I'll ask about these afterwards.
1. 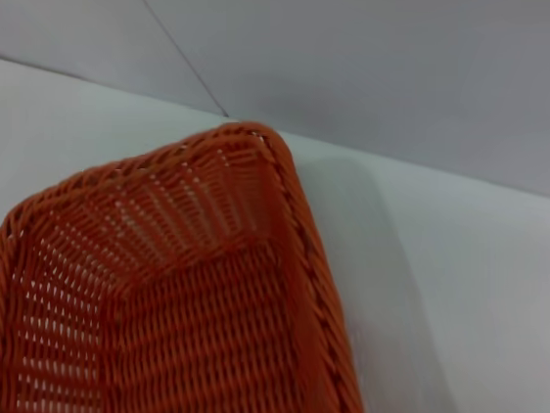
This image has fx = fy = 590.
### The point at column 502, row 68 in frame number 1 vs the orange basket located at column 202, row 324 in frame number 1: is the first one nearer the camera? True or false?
True.

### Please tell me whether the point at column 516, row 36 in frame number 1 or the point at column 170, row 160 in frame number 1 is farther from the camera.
The point at column 170, row 160 in frame number 1.

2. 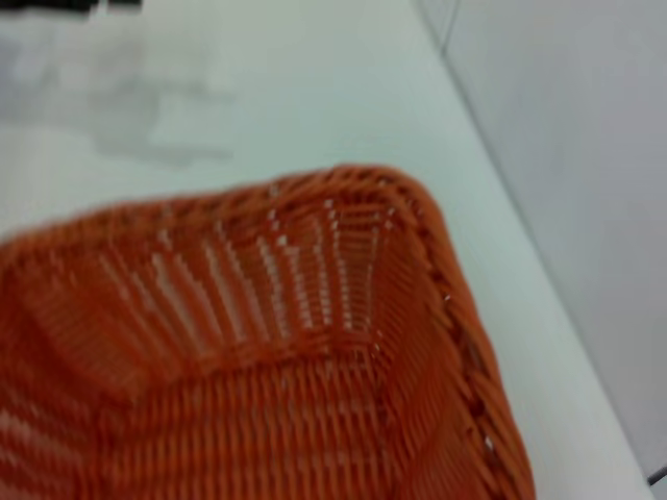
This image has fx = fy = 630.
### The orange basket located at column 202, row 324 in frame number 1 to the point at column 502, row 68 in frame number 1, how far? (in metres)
0.232 m.

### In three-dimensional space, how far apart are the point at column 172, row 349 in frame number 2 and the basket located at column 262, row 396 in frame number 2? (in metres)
0.050 m.

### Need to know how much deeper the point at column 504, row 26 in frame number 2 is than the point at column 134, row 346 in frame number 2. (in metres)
0.131 m.

